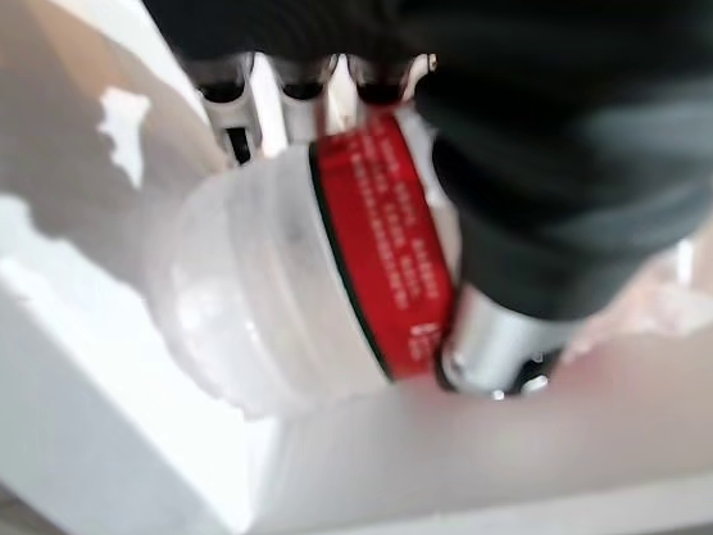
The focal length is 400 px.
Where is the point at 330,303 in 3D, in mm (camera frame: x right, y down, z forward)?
(-6, 8, 92)

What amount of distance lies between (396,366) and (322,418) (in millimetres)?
38

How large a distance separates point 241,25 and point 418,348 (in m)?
0.074

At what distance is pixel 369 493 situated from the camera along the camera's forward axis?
0.096 m

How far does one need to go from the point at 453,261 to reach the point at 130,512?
97 millimetres

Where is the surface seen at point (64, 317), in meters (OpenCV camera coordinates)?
(-0.054, 0.009, 0.074)

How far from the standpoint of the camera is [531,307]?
0.072 m

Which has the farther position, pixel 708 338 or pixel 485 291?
pixel 708 338

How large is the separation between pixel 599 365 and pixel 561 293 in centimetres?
5.8

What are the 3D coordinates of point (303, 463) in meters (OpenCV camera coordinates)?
(-0.015, 0.056, 0.110)

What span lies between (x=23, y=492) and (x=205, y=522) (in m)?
0.042

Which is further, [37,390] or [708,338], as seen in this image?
[708,338]

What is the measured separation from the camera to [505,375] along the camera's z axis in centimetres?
8.8

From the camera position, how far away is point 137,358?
8.6 cm

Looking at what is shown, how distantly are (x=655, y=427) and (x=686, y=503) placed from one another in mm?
16

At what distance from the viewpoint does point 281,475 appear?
0.108 meters

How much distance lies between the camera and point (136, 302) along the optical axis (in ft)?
0.300

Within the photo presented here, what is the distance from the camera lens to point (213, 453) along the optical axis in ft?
0.312

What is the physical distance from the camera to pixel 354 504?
9.5 centimetres

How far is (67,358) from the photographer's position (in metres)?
0.073
